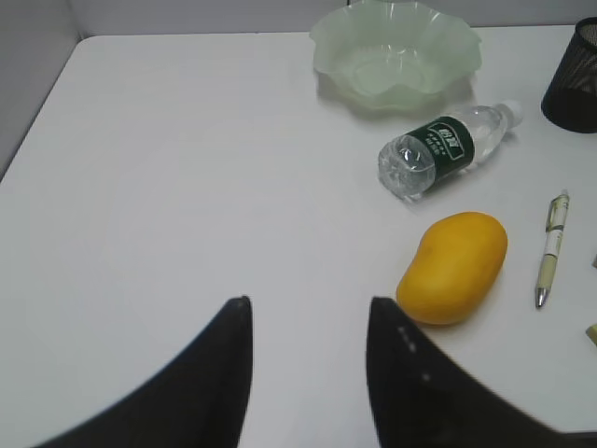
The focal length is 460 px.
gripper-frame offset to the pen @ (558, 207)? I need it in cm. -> Right: 24.1 cm, down: 8.2 cm, forward: 31.2 cm.
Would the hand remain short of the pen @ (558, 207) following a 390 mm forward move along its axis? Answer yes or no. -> No.
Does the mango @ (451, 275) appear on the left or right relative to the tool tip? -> Right.
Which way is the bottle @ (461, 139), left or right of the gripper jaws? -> Right.
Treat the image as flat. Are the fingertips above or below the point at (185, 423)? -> Above.
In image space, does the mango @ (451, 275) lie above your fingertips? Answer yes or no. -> Yes.
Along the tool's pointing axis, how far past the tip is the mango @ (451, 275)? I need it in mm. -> 204 mm.
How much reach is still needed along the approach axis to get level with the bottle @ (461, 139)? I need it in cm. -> 33.6 cm.
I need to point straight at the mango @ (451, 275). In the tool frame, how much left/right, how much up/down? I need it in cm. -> Right: 10.9 cm, down: 9.5 cm.
